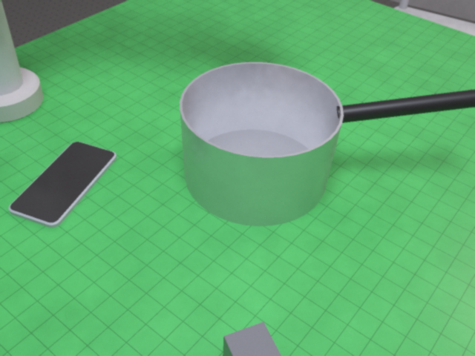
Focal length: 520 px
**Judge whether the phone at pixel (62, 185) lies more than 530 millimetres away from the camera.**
Yes

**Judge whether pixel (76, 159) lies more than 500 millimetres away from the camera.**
Yes

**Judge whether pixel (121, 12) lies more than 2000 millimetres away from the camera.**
No

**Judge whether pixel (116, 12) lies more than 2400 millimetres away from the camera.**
No

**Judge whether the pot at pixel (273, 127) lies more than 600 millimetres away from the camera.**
Yes

